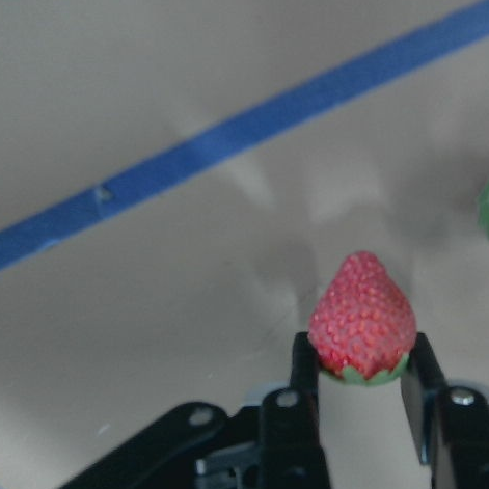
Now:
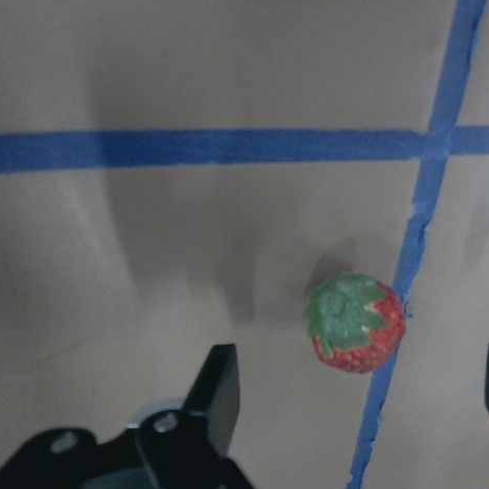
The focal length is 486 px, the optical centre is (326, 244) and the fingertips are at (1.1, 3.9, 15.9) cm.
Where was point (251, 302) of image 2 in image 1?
[420, 232]
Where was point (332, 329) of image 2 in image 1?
out of view
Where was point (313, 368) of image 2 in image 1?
out of view
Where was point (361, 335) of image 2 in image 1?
out of view
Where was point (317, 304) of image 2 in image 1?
[487, 205]
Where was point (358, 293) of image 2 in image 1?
out of view
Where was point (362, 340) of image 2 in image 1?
out of view
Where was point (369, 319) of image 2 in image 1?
out of view
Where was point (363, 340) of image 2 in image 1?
out of view
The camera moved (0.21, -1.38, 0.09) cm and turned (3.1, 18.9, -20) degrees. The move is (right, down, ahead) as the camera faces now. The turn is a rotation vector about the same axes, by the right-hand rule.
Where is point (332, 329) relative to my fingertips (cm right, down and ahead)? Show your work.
In image 1: out of view, so can't triangulate
Depth ≈ 14.5 cm
Right of the camera = (x − centre x) × depth ÷ focal length = (332 − 326) × 14.5 ÷ 486 = 0.2 cm
Down from the camera = (y − centre y) × depth ÷ focal length = (329 − 244) × 14.5 ÷ 486 = 2.5 cm
Offset = (right, down, depth) − fingertips = (0.2, 2.5, 14.5) − (1.1, 3.9, 15.9) = (-0.9, -1.4, -1.4) cm
Between the fingers? maybe
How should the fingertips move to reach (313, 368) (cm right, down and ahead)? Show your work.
In image 1: out of view, so can't triangulate
Depth ≈ 18.7 cm
Right of the camera = (x − centre x) × depth ÷ focal length = (313 − 326) × 18.7 ÷ 486 = -0.5 cm
Down from the camera = (y − centre y) × depth ÷ focal length = (368 − 244) × 18.7 ÷ 486 = 4.8 cm
Offset = (right, down, depth) − fingertips = (-0.5, 4.8, 18.7) − (1.1, 3.9, 15.9) = (-1.6, 0.9, 2.8) cm
Between the fingers? no
